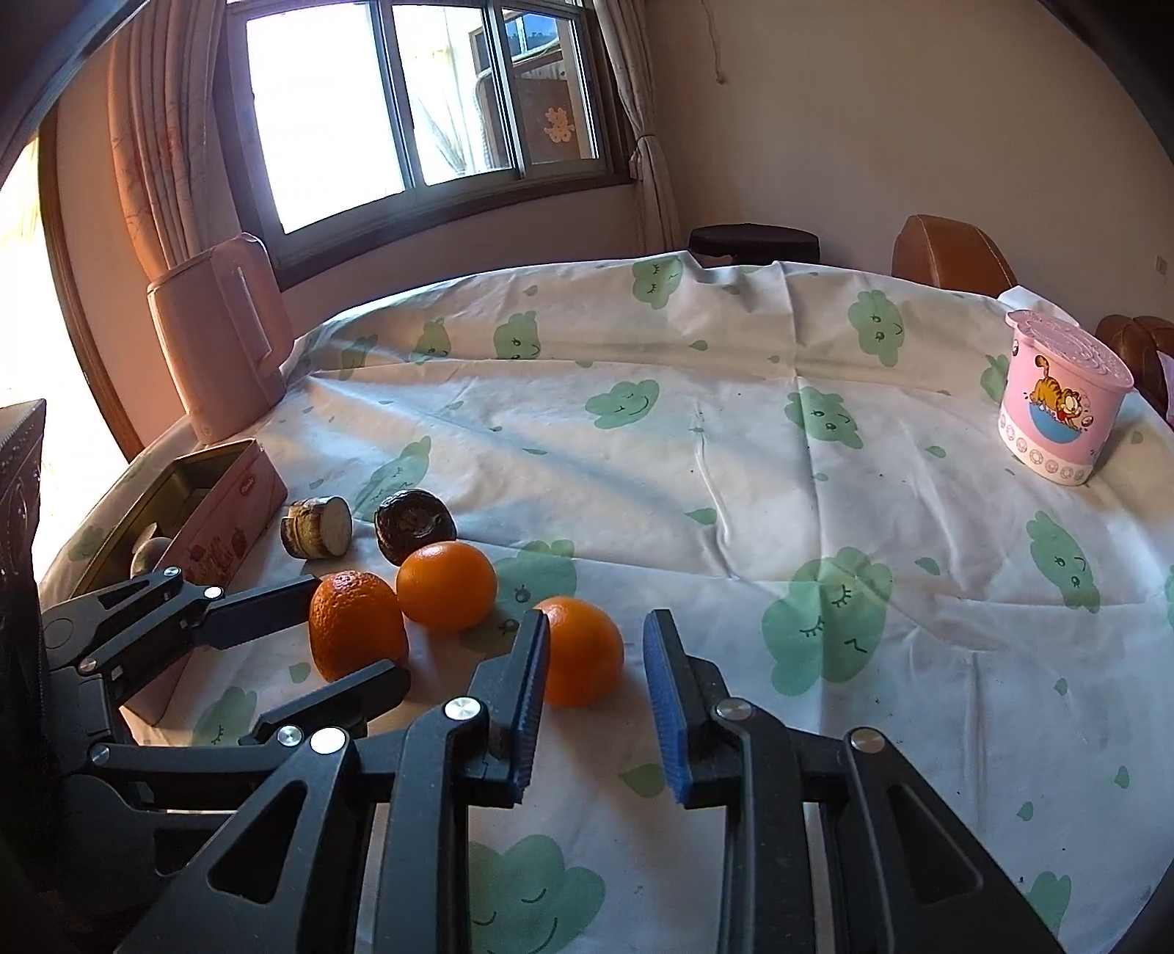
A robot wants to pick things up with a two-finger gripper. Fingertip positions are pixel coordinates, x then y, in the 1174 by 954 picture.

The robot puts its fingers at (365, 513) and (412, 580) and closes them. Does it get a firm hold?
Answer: No

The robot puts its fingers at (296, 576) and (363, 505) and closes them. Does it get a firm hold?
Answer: Yes

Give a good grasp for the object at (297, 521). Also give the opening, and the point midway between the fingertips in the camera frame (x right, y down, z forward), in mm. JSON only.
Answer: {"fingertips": [[279, 573], [368, 503]], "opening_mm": 65, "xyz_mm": [-145, 17, 212]}

